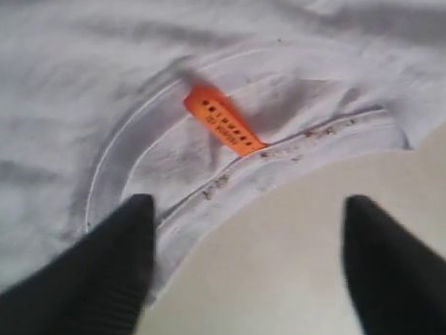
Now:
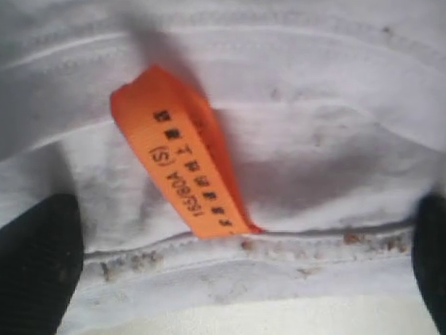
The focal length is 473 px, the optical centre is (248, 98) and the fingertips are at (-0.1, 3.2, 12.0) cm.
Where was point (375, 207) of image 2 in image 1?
[312, 115]
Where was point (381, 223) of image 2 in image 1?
[320, 122]
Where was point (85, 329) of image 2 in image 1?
[206, 233]
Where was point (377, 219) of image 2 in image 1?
[316, 120]
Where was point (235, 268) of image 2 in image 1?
[263, 169]
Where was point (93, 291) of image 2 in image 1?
[203, 208]
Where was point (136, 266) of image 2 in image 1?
[218, 185]
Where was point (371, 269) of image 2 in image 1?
[325, 147]
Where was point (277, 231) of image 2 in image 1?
[274, 142]
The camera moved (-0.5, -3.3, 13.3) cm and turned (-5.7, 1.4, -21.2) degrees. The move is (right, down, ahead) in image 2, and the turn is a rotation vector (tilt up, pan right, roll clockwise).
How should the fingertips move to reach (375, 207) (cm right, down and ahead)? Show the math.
Same point in image 1: (312, 115)
Lens distortion: small
Corrected for the turn = (312, 115) rotated by (5.7, -1.4, 21.2) degrees = (299, 89)
Shift in y = 89 - 207 = -118 px
Pixels from centre = 89 - 98 = -9 px
Depth = (focal length * move down - pixels from centre * move ahead) / shift = (473 * (-3.3) - (-9) * 13.3) / (-118) = (-1560.9 - (-119.7)) / (-118) = -1441.2 / (-118) = 12.2 cm
Right of the camera = (x - centre x) * depth / focal length = (375 - 248) * 12.2 / 473 = 3.3 cm
Down from the camera = (y - centre y) * depth / focal length = (207 - 98) * 12.2 / 473 = 2.8 cm
Offset = (right, down, depth) - fingertips = (3.3, 2.8, 12.2) - (-0.1, 3.2, 12.0) = (3.4, -0.4, 0.2) cm
Between the fingers? maybe
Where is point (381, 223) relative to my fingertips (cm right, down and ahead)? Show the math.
Same point in image 1: (320, 122)
Lens distortion: small
Corrected for the turn = (320, 122) rotated by (5.7, -1.4, 21.2) degrees = (303, 98)
Shift in y = 98 - 223 = -125 px
Pixels from centre = 98 - 98 = 0 px
Depth = (focal length * move down - pixels from centre * move ahead) / shift = (473 * (-3.3) - 0 * 13.3) / (-125) = (-1560.9 - 0) / (-125) = -1560.9 / (-125) = 12.5 cm
Right of the camera = (x - centre x) * depth / focal length = (381 - 248) * 12.5 / 473 = 3.5 cm
Down from the camera = (y - centre y) * depth / focal length = (223 - 98) * 12.5 / 473 = 3.3 cm
Offset = (right, down, depth) - fingertips = (3.5, 3.3, 12.5) - (-0.1, 3.2, 12.0) = (3.6, 0.1, 0.5) cm
Between the fingers? maybe
